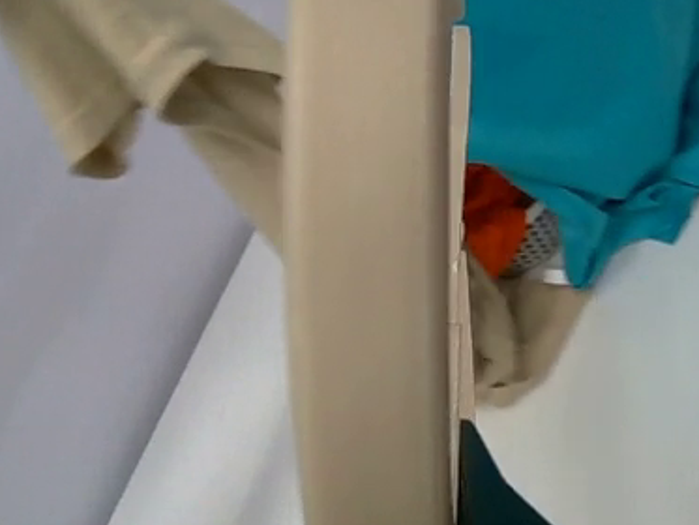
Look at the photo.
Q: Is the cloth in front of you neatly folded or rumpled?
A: Rumpled
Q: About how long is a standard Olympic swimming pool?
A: A standard Olympic swimming pool is 50 metres long.
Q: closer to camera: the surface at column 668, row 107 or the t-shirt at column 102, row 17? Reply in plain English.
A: The t-shirt at column 102, row 17, by the look of it.
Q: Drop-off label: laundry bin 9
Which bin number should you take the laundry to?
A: Bin 9
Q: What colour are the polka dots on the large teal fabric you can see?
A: No polka dots; it's plain teal.
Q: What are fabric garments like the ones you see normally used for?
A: Wearing
